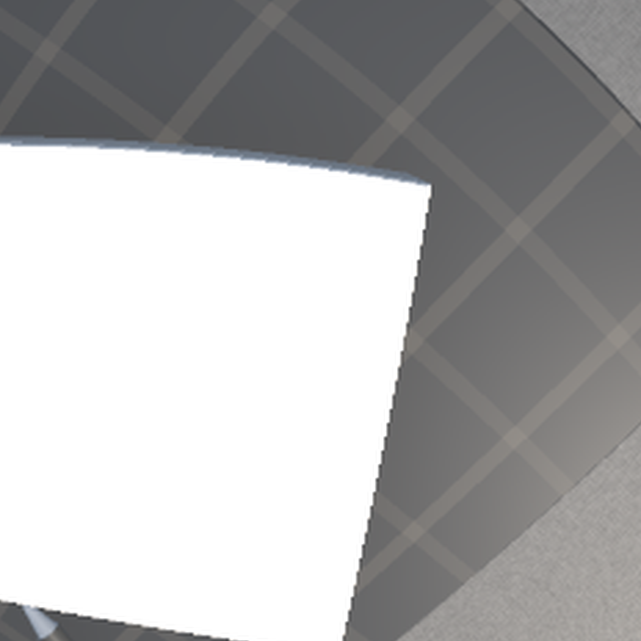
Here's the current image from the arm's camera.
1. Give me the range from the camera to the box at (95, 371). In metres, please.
Roughly 0.207 metres.
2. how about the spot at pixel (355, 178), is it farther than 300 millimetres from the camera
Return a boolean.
false
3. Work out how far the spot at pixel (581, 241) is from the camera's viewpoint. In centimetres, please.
26.0 centimetres, roughly.
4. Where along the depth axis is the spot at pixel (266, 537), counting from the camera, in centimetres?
Maybe 21.9 centimetres.
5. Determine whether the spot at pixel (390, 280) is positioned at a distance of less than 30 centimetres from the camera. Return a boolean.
true
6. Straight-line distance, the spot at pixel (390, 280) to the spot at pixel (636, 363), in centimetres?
~12.7 centimetres
